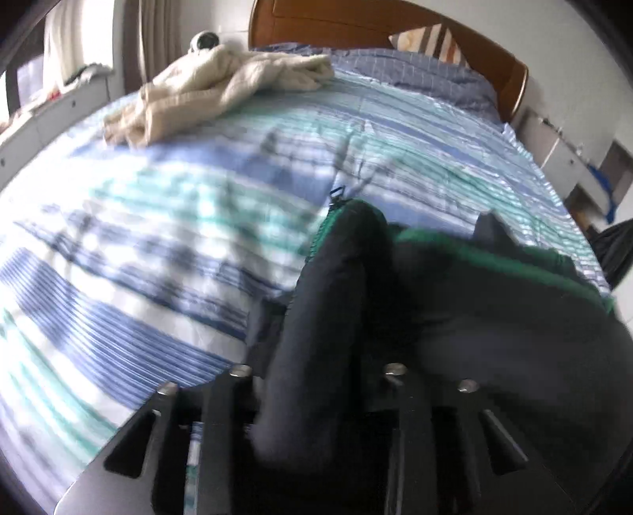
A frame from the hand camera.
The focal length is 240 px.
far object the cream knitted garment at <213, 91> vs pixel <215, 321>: the cream knitted garment at <213, 91>
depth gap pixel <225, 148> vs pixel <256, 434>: 174 mm
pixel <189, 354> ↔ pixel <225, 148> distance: 218 mm
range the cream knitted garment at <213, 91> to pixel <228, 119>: 56 mm
